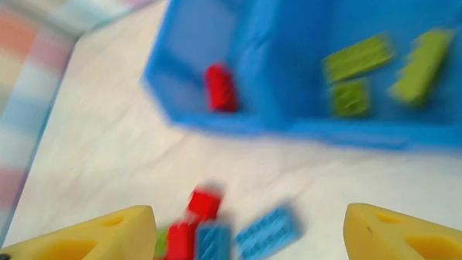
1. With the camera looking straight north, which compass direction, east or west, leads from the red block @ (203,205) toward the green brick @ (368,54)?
East
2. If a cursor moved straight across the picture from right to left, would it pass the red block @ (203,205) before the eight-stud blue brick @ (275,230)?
No
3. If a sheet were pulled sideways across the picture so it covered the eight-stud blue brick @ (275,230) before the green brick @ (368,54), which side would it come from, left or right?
Left
